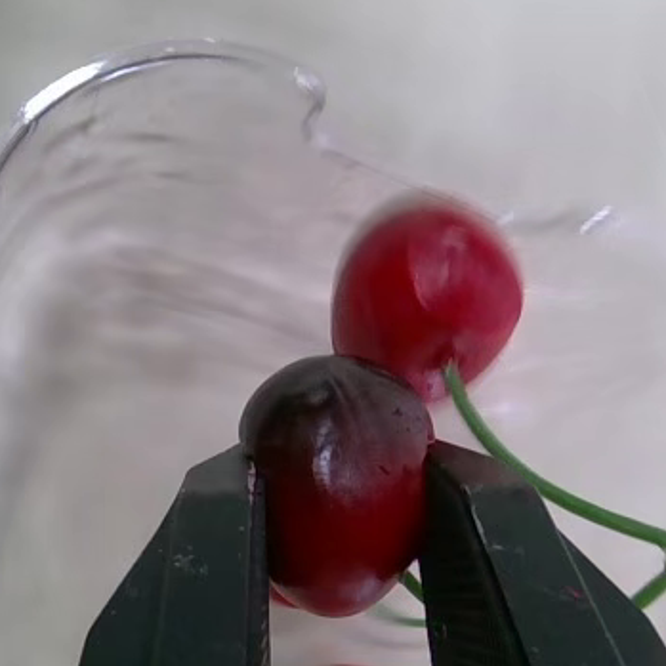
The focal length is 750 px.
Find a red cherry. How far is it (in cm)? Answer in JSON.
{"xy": [428, 292], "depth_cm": 10.6}
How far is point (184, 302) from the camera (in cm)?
19.2
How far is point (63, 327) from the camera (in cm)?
18.0
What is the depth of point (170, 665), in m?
0.060
